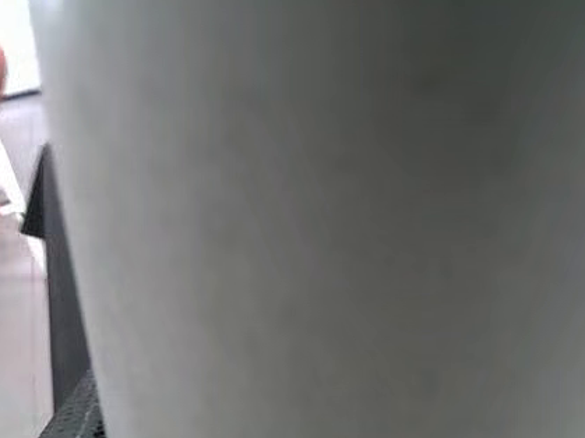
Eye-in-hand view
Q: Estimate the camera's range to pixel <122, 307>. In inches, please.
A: 2.2 inches
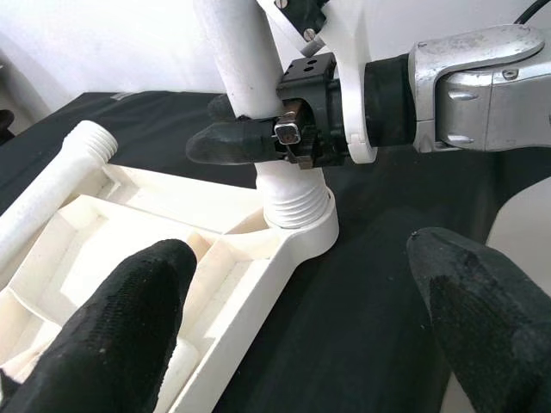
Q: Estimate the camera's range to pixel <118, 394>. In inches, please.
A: 2.4 inches
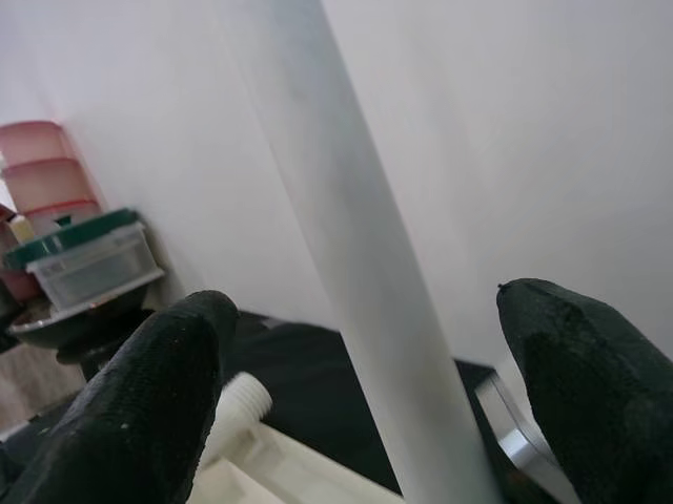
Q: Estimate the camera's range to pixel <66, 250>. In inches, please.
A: 41.1 inches
